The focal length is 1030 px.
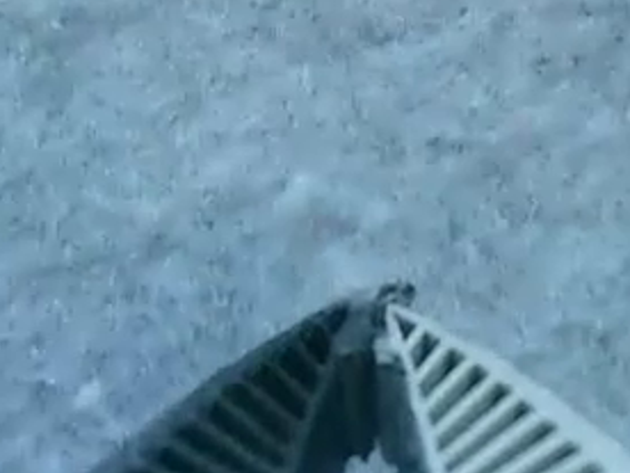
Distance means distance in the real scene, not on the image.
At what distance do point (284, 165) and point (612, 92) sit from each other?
0.06 meters

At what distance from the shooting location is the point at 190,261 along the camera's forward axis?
176 mm

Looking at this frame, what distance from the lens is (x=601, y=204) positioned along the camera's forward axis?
0.540ft

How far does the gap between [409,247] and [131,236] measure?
0.157ft

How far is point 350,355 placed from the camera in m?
0.12

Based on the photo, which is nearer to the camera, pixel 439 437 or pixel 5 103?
pixel 439 437

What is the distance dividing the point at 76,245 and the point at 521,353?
0.253 feet

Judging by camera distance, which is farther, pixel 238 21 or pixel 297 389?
pixel 238 21

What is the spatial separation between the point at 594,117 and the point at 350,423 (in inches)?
3.00

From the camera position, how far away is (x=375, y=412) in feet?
0.40

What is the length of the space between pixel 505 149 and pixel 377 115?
2.3cm

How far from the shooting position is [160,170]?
18.3 cm

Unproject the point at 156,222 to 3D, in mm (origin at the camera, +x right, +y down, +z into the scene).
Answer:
(-27, -2, 179)

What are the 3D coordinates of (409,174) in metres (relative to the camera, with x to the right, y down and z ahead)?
(0.016, -0.010, 0.173)

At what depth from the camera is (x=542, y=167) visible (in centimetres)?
16.9

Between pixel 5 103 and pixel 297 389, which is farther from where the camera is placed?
pixel 5 103

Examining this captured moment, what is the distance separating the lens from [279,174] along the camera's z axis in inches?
7.02

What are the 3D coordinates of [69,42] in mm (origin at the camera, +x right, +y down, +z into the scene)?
(-46, -36, 196)

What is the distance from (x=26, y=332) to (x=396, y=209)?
64 millimetres

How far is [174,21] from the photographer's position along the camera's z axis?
0.19 meters

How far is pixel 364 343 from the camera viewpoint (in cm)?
12.3
